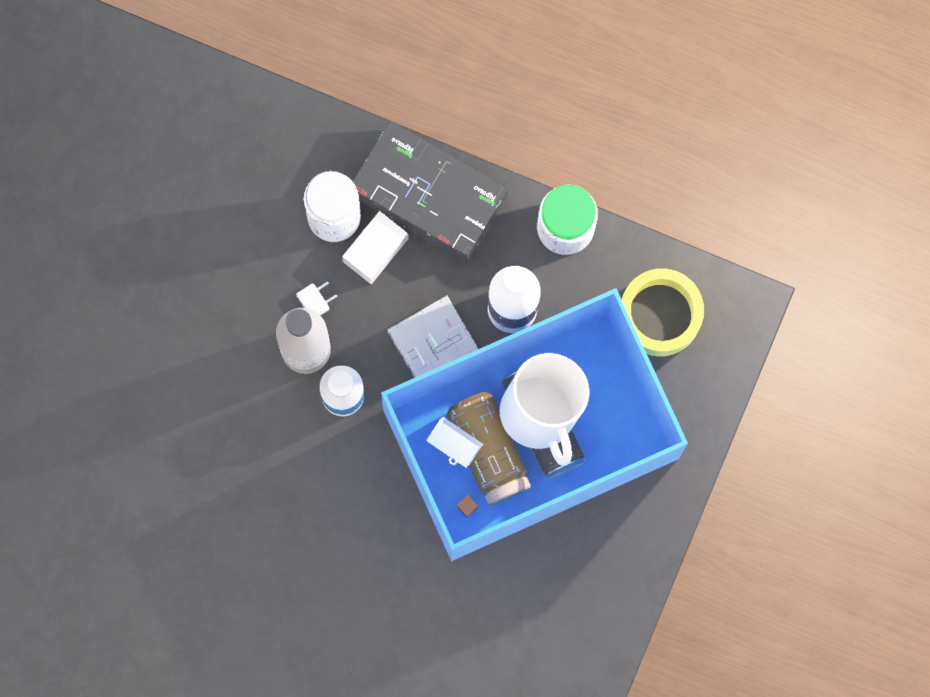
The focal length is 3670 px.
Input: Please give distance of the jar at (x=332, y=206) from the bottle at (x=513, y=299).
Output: approx. 0.24 m
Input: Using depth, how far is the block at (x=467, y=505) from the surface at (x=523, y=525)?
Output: approx. 0.07 m
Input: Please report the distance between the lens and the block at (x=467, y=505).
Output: approx. 4.39 m
